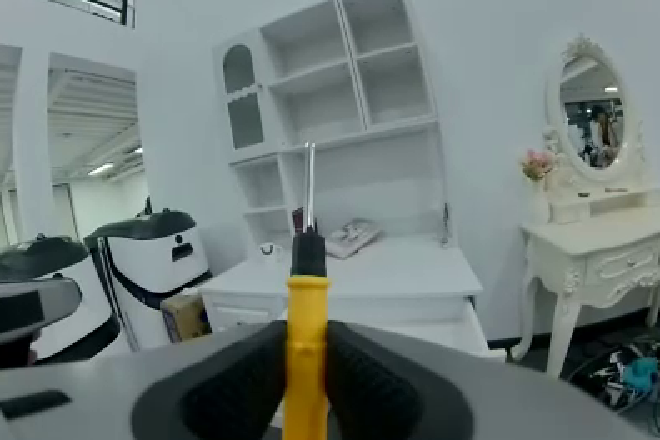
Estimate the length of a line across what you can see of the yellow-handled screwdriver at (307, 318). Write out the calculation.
Physical span ≈ 1.8 cm
Edges: (286, 318), (326, 319)
Span in the image = √((326 − 286)² + (319 − 318)²) = 40 px
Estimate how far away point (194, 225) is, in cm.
151.2
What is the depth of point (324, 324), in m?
0.104
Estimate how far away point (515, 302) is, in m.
1.032
